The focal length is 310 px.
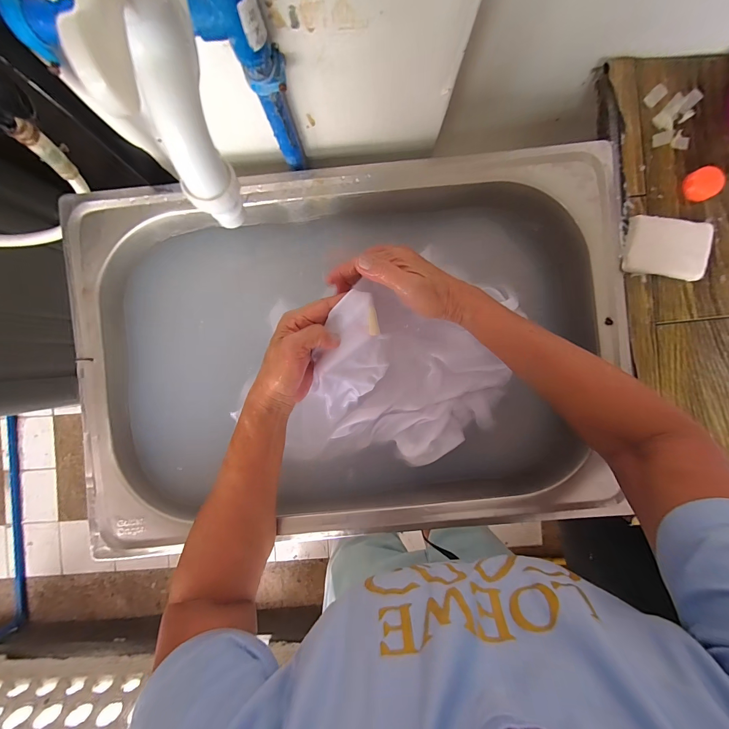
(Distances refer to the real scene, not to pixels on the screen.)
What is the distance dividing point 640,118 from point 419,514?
53.1 cm

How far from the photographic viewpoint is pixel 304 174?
0.340 metres

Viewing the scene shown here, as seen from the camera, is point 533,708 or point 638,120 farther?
point 638,120

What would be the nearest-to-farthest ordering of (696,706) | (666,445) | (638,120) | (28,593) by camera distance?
(696,706)
(666,445)
(638,120)
(28,593)

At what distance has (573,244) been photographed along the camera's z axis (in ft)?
1.150

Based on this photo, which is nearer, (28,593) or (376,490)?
(376,490)

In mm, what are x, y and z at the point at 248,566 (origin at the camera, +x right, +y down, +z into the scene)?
(-111, 193, 301)

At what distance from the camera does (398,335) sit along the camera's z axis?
1.286ft

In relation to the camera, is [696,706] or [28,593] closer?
[696,706]

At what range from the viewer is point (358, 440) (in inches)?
15.58

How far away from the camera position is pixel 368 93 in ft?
0.938

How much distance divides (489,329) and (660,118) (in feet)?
1.000

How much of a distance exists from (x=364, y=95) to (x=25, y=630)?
6.262 ft

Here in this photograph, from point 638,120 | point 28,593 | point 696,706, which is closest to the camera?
point 696,706

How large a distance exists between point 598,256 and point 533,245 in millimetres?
67

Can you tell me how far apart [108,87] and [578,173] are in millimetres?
416

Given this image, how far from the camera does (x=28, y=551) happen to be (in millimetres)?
1170

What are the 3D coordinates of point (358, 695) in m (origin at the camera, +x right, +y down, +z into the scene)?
(-0.004, 0.193, 0.183)

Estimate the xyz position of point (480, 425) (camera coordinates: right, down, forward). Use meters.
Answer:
(0.146, 0.077, 0.397)

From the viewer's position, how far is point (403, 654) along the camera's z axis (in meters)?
0.199

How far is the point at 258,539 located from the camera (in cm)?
31.1

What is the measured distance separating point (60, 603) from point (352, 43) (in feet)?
6.009

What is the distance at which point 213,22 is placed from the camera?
7.65 inches
